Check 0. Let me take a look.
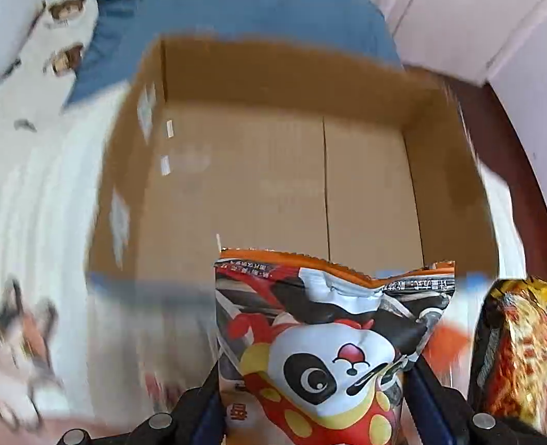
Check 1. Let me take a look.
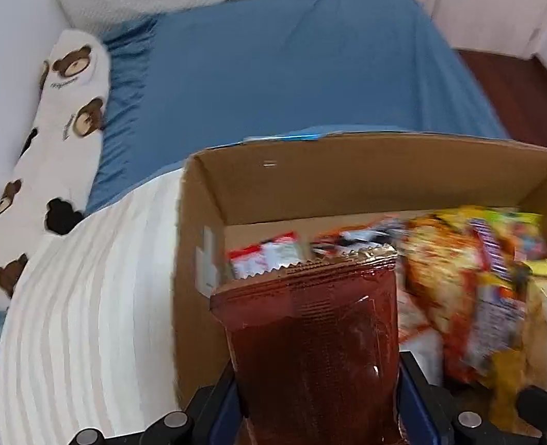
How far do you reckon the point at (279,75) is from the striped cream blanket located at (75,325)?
around 78.2 centimeters
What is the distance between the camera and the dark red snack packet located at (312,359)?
around 10.1 centimeters
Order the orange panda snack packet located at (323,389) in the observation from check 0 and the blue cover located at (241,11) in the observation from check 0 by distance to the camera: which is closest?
the orange panda snack packet
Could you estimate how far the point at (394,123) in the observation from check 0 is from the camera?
around 39.5 centimeters
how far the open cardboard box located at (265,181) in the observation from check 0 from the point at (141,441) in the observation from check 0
around 29.8 centimeters
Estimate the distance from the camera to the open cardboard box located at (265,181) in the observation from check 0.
around 34.3 centimeters
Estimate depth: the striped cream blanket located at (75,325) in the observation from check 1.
around 26.8 centimeters
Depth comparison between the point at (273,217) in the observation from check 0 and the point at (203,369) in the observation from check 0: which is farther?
the point at (273,217) in the observation from check 0
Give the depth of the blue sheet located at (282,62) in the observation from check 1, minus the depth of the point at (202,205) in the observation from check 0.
52.7 centimeters
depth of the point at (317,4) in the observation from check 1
around 96.2 centimeters
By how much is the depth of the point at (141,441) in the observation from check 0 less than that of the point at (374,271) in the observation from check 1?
3.9 centimeters
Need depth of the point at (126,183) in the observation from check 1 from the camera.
around 76.4 centimeters
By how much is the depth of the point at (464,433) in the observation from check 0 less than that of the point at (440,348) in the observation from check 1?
15.0 centimeters
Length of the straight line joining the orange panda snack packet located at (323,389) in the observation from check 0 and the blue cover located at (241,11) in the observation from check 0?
around 127.0 centimeters
